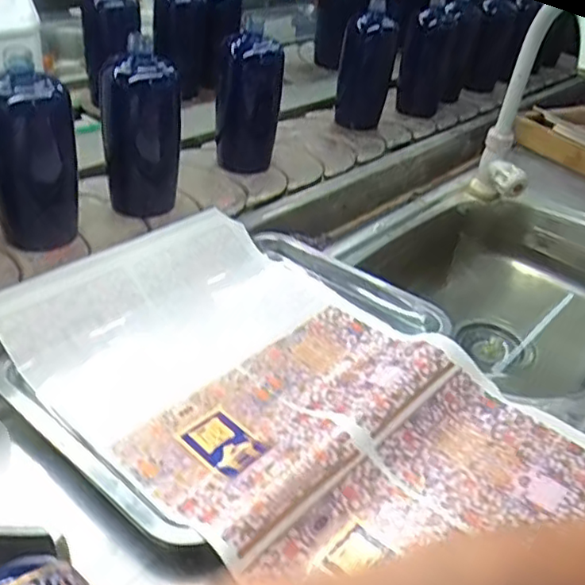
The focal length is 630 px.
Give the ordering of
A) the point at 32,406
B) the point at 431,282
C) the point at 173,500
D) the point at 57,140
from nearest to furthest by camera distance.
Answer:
the point at 173,500 < the point at 32,406 < the point at 57,140 < the point at 431,282

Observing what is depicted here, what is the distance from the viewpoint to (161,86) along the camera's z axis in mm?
679

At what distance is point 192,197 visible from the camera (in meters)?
0.80

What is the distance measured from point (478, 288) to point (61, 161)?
0.62 meters

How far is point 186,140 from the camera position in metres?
0.96

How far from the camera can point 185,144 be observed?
96.0 cm

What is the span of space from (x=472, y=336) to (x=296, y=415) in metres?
0.34

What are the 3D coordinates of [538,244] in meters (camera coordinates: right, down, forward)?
(0.367, -0.071, 0.940)

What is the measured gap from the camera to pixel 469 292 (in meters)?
0.97

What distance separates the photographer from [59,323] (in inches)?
21.89

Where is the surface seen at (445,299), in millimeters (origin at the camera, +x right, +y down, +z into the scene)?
(244, 11, 1004)

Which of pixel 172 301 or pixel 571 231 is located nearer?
pixel 172 301

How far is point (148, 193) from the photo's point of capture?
2.393 feet

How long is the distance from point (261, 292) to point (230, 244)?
0.240ft

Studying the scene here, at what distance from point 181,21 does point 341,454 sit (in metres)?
0.84

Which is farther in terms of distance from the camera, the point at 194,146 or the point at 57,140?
the point at 194,146

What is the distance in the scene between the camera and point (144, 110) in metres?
0.69

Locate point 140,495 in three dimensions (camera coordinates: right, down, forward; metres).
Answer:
(-0.103, 0.137, 0.425)

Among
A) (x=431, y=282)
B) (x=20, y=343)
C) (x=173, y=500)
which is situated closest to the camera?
(x=173, y=500)

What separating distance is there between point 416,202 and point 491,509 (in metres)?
0.56

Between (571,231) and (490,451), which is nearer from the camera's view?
(490,451)

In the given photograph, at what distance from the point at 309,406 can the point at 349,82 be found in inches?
27.00

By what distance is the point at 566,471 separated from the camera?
18.66 inches
